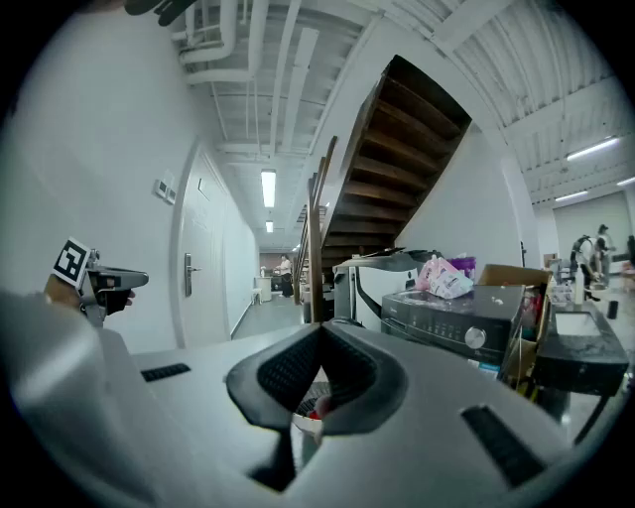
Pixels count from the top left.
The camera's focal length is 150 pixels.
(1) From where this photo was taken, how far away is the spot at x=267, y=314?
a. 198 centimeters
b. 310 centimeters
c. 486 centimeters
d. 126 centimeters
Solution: b
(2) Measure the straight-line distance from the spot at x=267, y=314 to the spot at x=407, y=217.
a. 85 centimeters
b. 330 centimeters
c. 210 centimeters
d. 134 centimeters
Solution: b
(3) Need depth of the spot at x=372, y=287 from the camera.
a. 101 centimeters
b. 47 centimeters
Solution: a
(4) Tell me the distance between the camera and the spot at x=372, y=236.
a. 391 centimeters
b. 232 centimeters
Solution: b
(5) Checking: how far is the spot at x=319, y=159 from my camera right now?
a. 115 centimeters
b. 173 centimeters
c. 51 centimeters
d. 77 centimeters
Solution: b
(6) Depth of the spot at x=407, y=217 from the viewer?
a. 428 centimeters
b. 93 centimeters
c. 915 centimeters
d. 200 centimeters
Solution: d
